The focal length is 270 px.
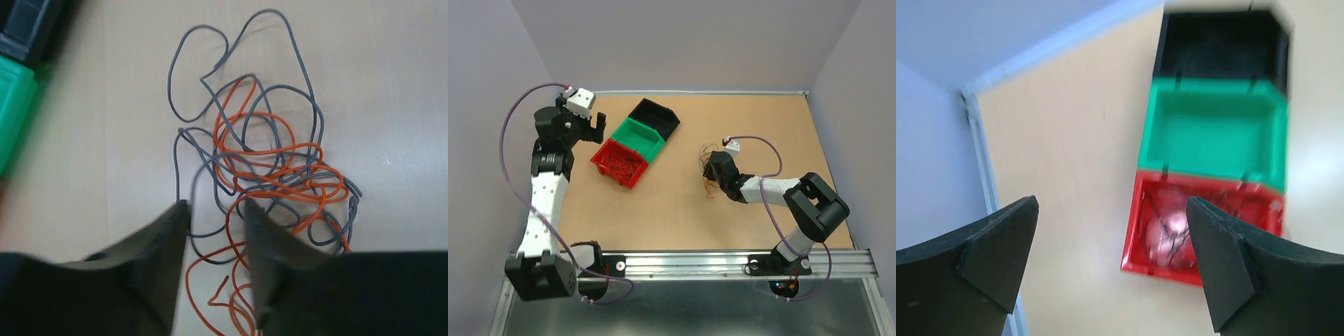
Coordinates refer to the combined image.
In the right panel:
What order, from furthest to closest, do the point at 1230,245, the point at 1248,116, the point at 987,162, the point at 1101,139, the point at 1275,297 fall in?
1. the point at 987,162
2. the point at 1101,139
3. the point at 1248,116
4. the point at 1230,245
5. the point at 1275,297

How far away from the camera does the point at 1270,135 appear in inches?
13.74

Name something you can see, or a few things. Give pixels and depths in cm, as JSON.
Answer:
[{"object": "red bin", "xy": [1176, 234], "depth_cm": 38.8}]

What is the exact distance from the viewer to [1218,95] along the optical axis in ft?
1.162

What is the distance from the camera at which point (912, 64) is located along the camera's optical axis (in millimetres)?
461

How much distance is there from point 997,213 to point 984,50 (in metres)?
0.477

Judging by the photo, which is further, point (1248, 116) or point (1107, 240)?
point (1107, 240)

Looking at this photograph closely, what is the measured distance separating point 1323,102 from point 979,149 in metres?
0.590

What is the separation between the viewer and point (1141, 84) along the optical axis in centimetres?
47.4

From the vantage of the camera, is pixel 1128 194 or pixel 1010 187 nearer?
pixel 1128 194

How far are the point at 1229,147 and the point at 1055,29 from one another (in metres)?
0.371

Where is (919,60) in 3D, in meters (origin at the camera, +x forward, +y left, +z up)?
(0.459, 0.342, 0.189)

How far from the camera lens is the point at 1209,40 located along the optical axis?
40.3 centimetres

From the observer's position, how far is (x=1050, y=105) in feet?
1.652

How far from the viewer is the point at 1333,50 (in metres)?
0.417

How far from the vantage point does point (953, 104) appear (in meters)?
0.543

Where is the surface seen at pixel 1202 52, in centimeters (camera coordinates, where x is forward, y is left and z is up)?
(41.5, -12.3, 18.1)

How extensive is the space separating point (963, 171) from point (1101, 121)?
26.7 cm
